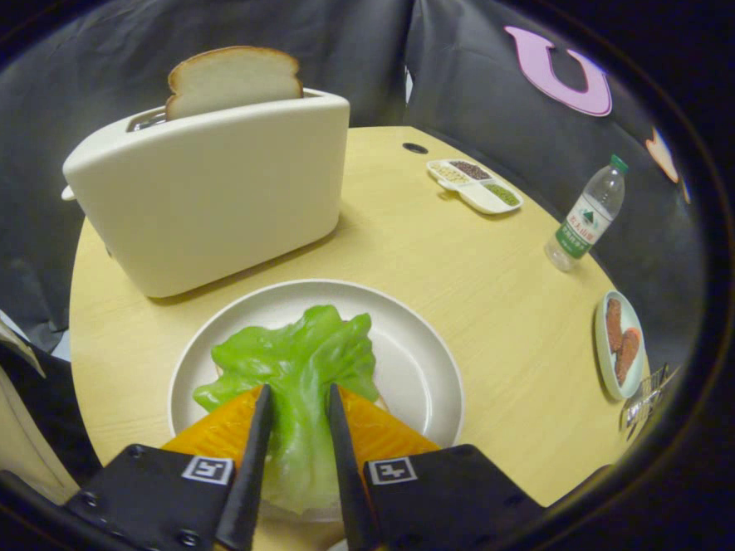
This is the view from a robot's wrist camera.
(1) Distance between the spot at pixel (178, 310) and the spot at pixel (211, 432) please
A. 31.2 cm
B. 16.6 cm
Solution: B. 16.6 cm
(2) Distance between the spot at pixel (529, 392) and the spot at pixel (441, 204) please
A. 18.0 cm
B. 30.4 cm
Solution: B. 30.4 cm
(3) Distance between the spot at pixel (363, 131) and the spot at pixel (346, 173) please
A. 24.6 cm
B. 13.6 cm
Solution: A. 24.6 cm
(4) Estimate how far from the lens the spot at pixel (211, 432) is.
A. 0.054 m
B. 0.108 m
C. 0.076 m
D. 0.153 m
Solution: C. 0.076 m
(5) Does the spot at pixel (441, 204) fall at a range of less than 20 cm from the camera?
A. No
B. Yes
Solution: A. No
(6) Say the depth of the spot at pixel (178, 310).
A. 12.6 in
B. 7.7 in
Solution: B. 7.7 in
